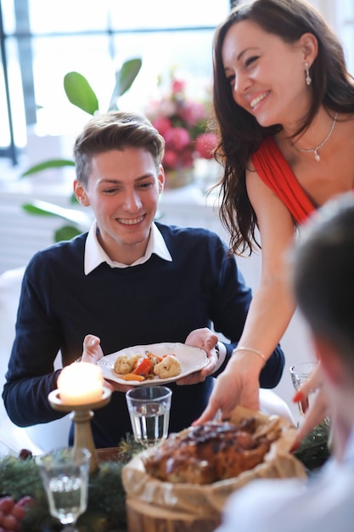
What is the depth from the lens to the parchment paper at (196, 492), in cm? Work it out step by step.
Edge pixels: (127, 497), (294, 432)
True size parallel to the image plane ~ 27.2 cm
Size in pixels = sqrt((294 - 127)**2 + (497 - 432)**2) = 179 px
Focal length ~ 770 px
Depth = focal length * true size / size in pixels = 770 * 27.2 / 179 = 117.0 cm
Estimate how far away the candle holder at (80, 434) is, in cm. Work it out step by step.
Edge pixels: (55, 389), (92, 473)
True size parallel to the image plane ~ 16.0 cm
Size in pixels = sqrt((92 - 55)**2 + (473 - 389)**2) = 92 px
Depth = focal length * true size / size in pixels = 770 * 16.0 / 92 = 133.9 cm
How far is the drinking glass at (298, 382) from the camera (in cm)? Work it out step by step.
Edge pixels: (303, 362), (302, 415)
True size parallel to the image plane ~ 11.5 cm
Size in pixels = sqrt((303 - 302)**2 + (415 - 362)**2) = 53 px
Depth = focal length * true size / size in pixels = 770 * 11.5 / 53 = 167.1 cm
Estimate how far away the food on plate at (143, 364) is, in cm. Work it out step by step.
Edge pixels: (113, 369), (179, 362)
True size parallel to the image plane ~ 16.6 cm
Size in pixels = sqrt((179 - 113)**2 + (369 - 362)**2) = 66 px
Depth = focal length * true size / size in pixels = 770 * 16.6 / 66 = 193.7 cm
